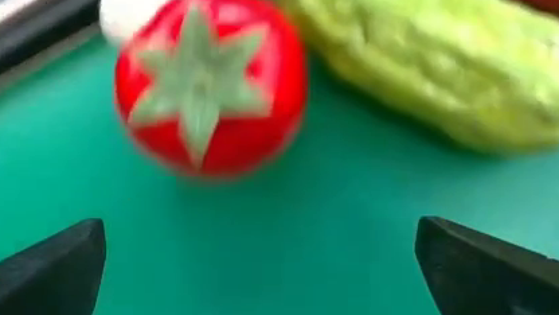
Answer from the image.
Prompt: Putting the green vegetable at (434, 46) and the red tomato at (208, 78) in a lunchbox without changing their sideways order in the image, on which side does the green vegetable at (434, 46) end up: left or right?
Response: right

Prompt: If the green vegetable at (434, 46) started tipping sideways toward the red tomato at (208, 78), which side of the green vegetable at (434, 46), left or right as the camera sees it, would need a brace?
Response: left

